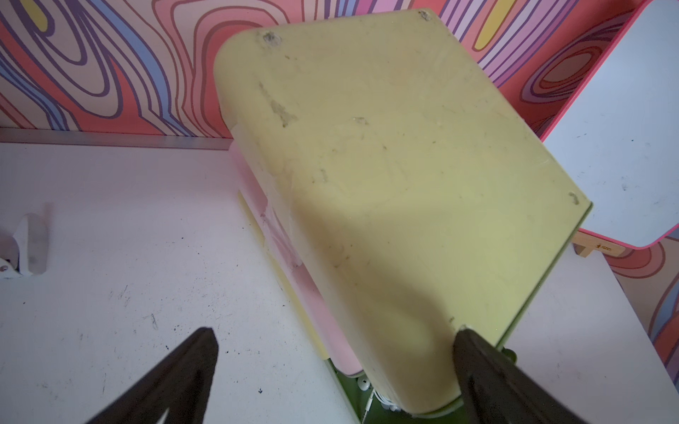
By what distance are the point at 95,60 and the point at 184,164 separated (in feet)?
0.41

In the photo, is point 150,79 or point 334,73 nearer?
point 334,73

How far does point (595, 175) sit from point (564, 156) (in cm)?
7.0

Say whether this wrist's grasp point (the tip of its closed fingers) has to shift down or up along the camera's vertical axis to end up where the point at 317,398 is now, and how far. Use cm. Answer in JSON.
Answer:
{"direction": "down", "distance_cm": 14.9}

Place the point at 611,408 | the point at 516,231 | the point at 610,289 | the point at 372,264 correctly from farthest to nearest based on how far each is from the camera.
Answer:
the point at 610,289, the point at 611,408, the point at 516,231, the point at 372,264

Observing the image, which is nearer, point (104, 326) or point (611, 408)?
point (104, 326)

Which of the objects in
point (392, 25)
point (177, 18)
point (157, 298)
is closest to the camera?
point (392, 25)

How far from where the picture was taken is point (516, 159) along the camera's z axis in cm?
15.7

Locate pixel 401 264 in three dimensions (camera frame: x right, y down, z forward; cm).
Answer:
(2.7, 2.3, 10.4)

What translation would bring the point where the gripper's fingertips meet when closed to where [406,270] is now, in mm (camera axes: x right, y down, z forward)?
(28, -25, 9)

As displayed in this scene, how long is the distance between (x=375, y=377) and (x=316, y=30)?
0.589 feet

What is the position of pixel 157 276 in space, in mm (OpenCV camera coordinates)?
(-207, 72, 267)

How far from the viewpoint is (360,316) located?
101 millimetres

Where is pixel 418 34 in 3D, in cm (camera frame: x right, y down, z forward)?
(5.8, -12.2, 17.7)

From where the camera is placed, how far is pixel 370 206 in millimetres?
110

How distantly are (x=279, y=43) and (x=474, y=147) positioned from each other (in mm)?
129

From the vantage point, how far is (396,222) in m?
0.11

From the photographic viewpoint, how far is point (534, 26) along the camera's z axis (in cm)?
31.4

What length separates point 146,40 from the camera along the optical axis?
0.810ft

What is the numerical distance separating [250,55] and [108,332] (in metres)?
0.29

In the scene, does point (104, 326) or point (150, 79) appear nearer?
point (104, 326)

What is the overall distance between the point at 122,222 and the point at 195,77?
184mm

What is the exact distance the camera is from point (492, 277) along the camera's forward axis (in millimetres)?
115

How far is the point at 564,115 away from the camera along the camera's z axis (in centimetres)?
32.6

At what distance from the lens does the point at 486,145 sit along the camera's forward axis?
153 millimetres

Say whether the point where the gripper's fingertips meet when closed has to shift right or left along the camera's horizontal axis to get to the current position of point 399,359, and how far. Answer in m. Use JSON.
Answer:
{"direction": "right", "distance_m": 0.024}

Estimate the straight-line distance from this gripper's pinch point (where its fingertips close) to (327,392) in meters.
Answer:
0.23
